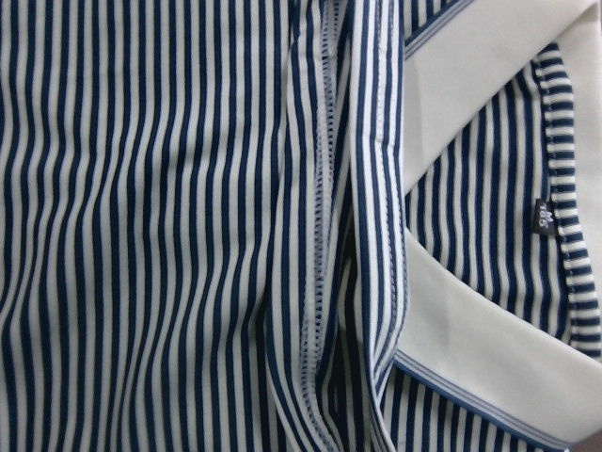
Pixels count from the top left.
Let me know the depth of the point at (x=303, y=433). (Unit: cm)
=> 16.0 centimeters.
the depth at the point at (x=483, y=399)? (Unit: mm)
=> 166 millimeters.
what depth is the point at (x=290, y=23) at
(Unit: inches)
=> 7.0 inches.
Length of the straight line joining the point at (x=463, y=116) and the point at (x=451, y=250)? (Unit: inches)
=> 2.1 inches.
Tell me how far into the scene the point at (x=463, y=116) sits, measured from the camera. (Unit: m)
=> 0.176 meters.
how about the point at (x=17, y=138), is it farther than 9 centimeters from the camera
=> Yes.
